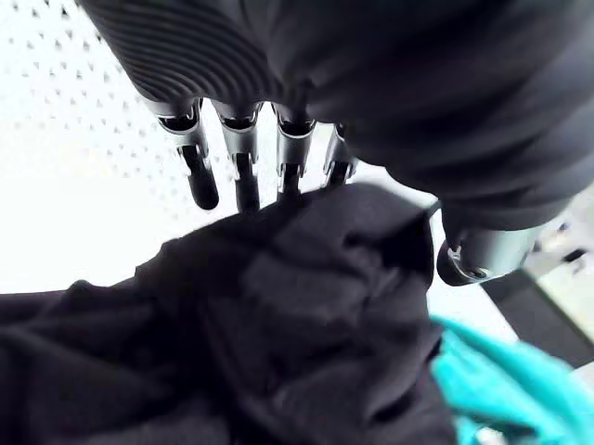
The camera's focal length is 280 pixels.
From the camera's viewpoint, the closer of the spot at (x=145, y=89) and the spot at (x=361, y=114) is the spot at (x=361, y=114).
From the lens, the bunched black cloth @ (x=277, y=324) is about 9.4 centimetres away.
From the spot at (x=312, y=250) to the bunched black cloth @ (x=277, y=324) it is 3.1 centimetres.
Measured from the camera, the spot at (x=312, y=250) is 11.0 centimetres away.
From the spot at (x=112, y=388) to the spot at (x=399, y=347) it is 8.9 centimetres.
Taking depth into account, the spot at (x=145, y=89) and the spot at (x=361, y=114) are 8.8 centimetres apart.
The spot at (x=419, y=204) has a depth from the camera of 13.8 centimetres.
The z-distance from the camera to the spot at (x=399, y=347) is 9.6 centimetres.
